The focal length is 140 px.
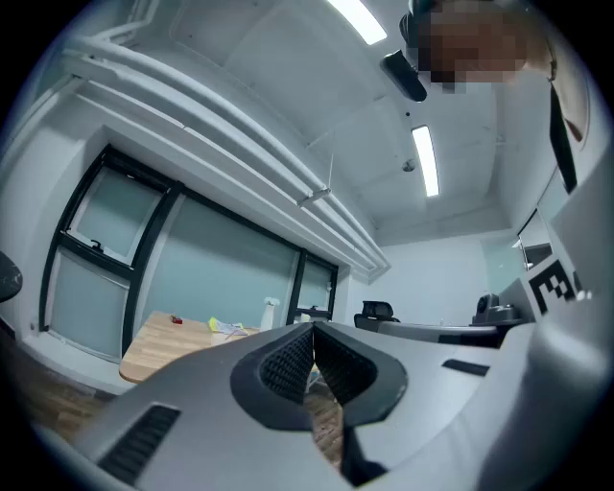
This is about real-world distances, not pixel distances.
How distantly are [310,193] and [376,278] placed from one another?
7.844 feet

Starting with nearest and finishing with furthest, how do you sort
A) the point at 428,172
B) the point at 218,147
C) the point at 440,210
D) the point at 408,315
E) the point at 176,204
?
the point at 218,147, the point at 176,204, the point at 428,172, the point at 408,315, the point at 440,210

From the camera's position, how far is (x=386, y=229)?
10.197 feet

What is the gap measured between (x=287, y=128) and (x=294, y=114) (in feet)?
0.65

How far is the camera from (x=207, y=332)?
0.66 metres

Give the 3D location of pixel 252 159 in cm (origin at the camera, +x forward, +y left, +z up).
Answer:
(95.6, 41.8, 66.1)

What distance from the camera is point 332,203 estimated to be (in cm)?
132.3

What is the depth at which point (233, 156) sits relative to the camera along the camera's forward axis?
993 mm

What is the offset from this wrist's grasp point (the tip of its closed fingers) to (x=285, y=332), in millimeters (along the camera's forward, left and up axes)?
(-14, 25, -9)

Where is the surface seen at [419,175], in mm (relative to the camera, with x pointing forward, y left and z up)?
(1927, -1866, 1193)

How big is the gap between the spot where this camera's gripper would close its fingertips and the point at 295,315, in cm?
182.1

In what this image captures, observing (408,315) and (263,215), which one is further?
(408,315)

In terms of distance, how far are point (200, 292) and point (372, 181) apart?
2.87 m

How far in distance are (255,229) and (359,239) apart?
1397mm

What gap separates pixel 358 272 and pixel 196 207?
263.3cm

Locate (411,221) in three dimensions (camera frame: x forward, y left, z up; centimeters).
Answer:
(277.8, -226.7, 57.5)

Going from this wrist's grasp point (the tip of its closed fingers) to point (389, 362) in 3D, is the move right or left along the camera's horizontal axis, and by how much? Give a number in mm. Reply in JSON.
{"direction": "right", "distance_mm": 28}

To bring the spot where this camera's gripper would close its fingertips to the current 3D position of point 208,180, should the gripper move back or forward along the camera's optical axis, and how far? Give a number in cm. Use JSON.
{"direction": "forward", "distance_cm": 84.7}

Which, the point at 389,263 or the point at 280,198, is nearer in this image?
the point at 280,198

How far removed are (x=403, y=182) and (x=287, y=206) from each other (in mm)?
2126

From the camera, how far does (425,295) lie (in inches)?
82.33

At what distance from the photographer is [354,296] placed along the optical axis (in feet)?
7.80

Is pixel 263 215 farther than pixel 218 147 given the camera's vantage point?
Yes

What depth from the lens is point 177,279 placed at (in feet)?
3.11

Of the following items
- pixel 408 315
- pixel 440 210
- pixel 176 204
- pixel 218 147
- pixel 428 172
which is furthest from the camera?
pixel 440 210

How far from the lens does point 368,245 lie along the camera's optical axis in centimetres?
214.7

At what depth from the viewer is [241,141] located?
2.760 feet
